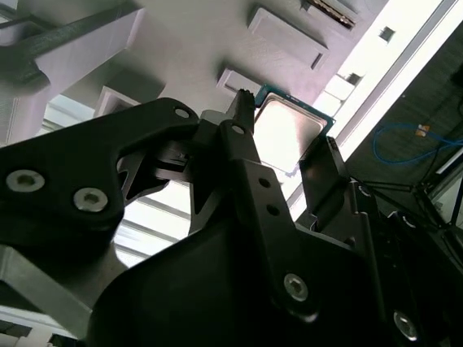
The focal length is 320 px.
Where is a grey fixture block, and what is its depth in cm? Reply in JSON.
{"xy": [290, 39], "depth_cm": 22.3}
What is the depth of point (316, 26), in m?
0.226
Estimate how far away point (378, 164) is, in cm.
132.0
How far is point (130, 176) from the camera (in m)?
0.095
